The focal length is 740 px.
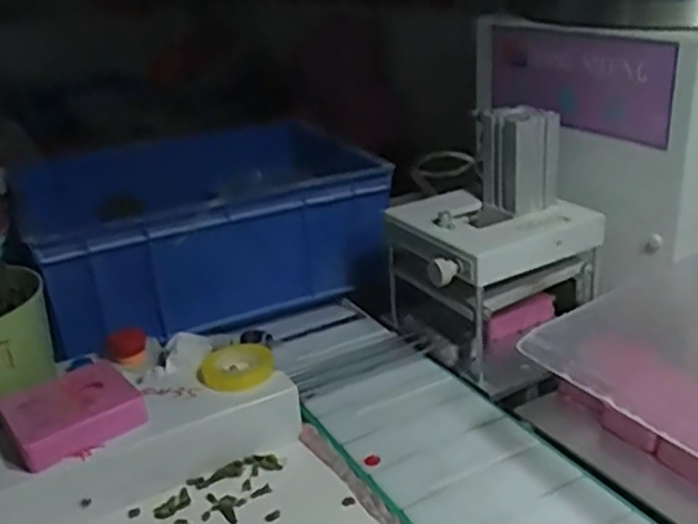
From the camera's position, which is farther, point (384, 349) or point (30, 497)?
point (384, 349)

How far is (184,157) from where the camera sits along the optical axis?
31.92 inches

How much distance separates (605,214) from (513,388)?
0.520 feet

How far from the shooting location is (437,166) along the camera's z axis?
68.0 cm

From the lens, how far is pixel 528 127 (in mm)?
578

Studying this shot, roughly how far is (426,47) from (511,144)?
0.973 m

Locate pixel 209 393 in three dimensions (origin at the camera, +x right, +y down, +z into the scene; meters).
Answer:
(-0.097, 0.092, 0.516)

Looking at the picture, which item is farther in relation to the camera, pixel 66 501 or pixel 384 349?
pixel 384 349

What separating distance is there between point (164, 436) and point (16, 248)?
22.8 cm

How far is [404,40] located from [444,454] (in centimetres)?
115.4

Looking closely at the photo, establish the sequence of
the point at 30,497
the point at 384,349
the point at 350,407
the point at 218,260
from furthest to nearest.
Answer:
the point at 218,260
the point at 384,349
the point at 350,407
the point at 30,497

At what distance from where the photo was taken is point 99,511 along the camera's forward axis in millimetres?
474

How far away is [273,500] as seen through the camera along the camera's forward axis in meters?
0.483

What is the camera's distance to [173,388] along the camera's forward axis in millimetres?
520

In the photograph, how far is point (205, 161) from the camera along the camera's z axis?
84.7 centimetres

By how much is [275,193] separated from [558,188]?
24.3cm

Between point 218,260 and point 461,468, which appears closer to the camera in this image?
point 461,468

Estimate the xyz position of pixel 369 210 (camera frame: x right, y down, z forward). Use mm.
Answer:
(20, -50, 717)

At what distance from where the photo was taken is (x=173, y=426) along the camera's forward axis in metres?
0.483

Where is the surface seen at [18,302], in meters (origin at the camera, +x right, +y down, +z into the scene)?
(-0.227, 0.028, 0.509)

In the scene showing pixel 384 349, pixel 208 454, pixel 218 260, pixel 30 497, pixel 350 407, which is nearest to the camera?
pixel 30 497

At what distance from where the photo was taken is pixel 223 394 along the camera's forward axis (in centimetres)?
51.1

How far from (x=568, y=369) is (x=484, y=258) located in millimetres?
132
